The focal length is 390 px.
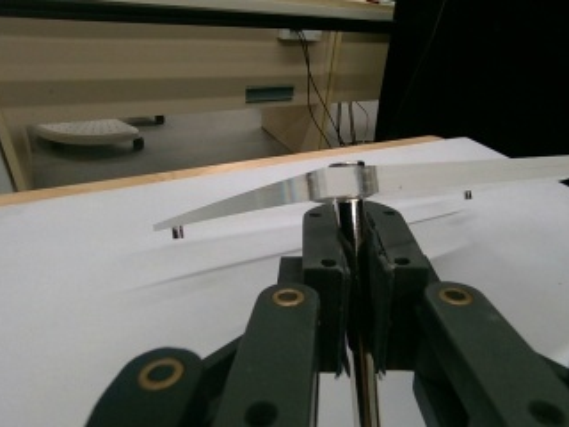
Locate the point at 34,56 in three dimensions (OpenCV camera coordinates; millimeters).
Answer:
(-702, -444, 1130)

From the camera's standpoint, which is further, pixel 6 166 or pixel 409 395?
pixel 6 166

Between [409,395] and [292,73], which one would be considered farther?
[292,73]

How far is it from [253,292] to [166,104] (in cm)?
121.1

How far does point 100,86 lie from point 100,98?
1.56 inches

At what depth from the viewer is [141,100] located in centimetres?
132.1

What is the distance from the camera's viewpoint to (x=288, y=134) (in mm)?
1888

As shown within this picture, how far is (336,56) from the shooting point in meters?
1.536

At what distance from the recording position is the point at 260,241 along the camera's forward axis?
1.170 feet

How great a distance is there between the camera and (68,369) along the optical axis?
0.782ft

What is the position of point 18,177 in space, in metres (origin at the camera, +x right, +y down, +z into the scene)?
(-0.822, -0.113, 1.246)

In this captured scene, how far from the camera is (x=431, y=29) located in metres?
1.191

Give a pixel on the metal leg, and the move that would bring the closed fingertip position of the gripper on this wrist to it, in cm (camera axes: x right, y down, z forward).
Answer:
[351,225], offset (0.0, -0.5, -1.5)

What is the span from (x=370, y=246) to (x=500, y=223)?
0.396m

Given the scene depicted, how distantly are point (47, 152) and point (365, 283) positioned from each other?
191.2 cm

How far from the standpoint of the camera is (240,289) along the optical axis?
0.304m

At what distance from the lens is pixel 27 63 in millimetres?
1132
